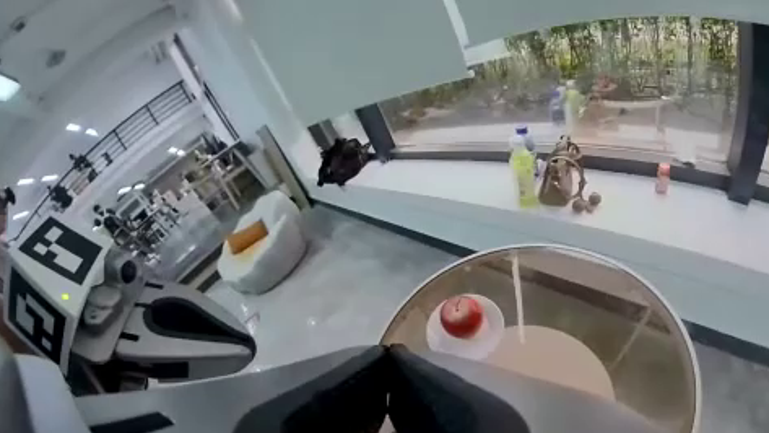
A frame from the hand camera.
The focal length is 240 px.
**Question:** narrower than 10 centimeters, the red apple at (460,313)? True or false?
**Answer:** true

